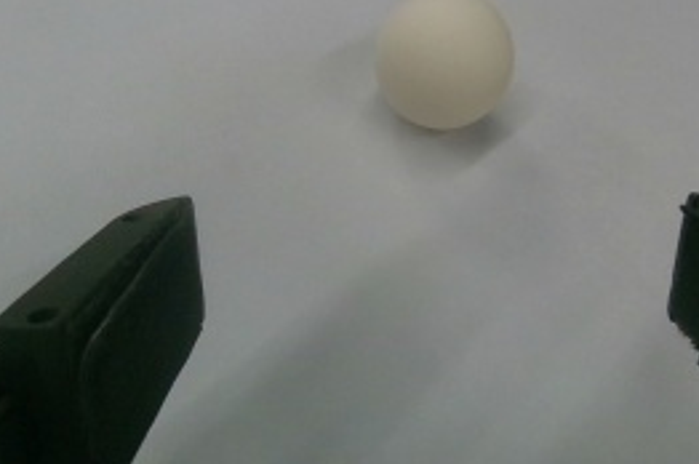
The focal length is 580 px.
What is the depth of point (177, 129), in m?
0.17
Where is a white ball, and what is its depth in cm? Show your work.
Pixel: (444, 68)
Endpoints: (377, 58), (513, 58)
Size in pixels = 513 - 377 = 136 px
True size ~ 3.7 cm
Depth = focal length * true size / size in pixels = 580 * 3.7 / 136 = 15.8 cm
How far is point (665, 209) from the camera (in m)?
0.17
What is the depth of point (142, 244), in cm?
7.3
